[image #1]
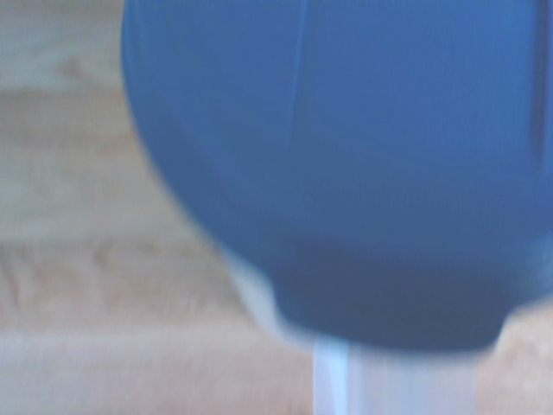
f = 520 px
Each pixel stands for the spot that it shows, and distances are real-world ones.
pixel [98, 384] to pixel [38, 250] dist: 88 millimeters
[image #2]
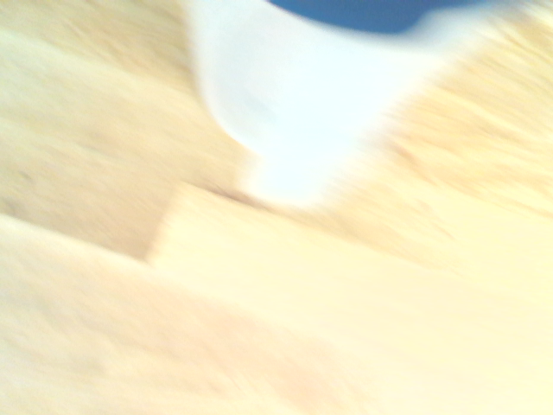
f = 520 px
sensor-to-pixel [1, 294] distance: 296 millimeters
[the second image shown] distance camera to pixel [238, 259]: 309 millimeters
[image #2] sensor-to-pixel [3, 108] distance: 294 millimeters
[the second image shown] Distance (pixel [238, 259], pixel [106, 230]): 77 millimeters
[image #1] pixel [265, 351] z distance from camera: 300 millimeters
